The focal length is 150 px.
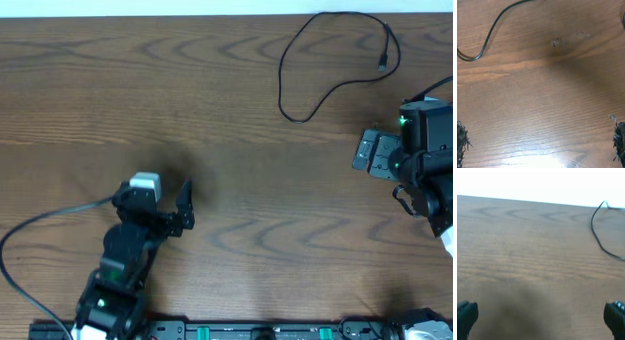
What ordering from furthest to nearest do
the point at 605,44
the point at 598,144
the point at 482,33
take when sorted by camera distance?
1. the point at 482,33
2. the point at 605,44
3. the point at 598,144

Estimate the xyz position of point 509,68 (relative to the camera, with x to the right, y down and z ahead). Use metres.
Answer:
(-0.066, -0.033, 0.317)

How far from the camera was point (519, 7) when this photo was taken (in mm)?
339

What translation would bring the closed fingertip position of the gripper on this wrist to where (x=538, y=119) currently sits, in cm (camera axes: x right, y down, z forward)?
(-0.1, 3.4, 20.2)

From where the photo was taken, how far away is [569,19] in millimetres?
326

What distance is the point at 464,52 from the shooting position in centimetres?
32.9

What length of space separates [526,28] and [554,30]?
6.1cm

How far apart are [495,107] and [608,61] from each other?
244 millimetres

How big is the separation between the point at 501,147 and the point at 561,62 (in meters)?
0.207

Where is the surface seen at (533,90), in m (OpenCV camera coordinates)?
(-0.015, 0.014, 0.306)

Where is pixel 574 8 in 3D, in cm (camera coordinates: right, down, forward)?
(7.3, -16.4, 32.9)

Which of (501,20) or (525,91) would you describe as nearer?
(525,91)

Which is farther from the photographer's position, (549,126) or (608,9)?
(608,9)

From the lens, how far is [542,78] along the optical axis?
0.309 m

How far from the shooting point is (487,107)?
306mm

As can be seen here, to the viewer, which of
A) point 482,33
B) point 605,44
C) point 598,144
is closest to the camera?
point 598,144

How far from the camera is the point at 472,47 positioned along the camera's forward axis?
0.330 metres

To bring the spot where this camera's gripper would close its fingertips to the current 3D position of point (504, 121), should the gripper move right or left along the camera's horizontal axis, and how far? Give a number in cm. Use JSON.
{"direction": "left", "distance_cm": 7.1}

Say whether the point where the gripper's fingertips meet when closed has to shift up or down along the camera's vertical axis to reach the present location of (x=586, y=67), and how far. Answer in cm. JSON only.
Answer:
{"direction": "up", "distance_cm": 6.7}

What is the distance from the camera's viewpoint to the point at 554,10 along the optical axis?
332mm

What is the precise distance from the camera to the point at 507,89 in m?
0.310

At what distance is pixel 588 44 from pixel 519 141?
9.34 inches

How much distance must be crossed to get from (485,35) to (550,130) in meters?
0.249

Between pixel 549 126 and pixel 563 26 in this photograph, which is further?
pixel 563 26

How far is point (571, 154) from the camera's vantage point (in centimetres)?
28.2

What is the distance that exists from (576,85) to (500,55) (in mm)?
170

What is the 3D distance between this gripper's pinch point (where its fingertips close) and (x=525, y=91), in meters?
0.215
